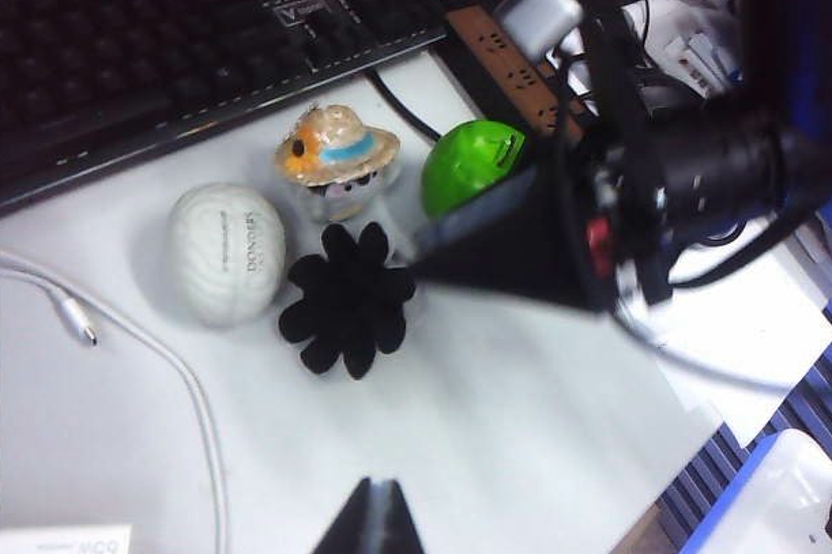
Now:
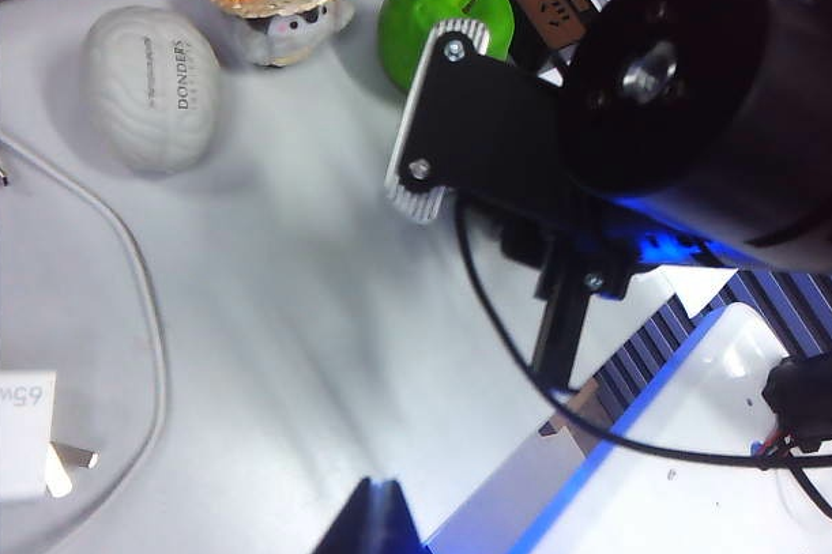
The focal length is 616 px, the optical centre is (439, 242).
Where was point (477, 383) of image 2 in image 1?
[527, 526]
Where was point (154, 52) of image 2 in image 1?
[229, 223]
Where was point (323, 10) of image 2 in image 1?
[373, 174]
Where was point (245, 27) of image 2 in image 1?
[306, 192]
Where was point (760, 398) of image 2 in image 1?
[824, 534]
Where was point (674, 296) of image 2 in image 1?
[724, 424]
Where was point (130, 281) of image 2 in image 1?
[197, 430]
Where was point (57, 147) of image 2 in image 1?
[140, 307]
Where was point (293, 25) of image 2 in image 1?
[347, 188]
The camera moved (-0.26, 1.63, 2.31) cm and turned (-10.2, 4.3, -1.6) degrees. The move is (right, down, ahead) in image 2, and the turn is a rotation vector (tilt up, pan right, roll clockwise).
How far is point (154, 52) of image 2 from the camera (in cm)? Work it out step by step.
Same point in image 1: (229, 223)
Lens distortion: small
With the camera's turn undone = (229, 223) rotated by (10.2, -4.3, 1.6) degrees = (173, 102)
Disparity in y = 102 − 52 = 50 px
Pixels from centre = 102 − 242 = -140 px
Depth = (focal length × move down − pixels from centre × move ahead) ÷ disparity = (616 × 1.63 − (-140) × 2.31) ÷ 50 = (1004.08 − (-323.4)) ÷ 50 = 1327.48 ÷ 50 = 26.5 cm
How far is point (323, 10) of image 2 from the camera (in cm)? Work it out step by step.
Same point in image 1: (373, 174)
Lens distortion: small
With the camera's turn undone = (373, 174) rotated by (10.2, -4.3, 1.6) degrees = (326, 55)
Disparity in y = 55 − 10 = 45 px
Pixels from centre = 55 − 242 = -187 px
Depth = (focal length × move down − pixels from centre × move ahead) ÷ disparity = (616 × 1.63 − (-187) × 2.31) ÷ 45 = (1004.08 − (-431.97)) ÷ 45 = 1436.05 ÷ 45 = 31.9 cm
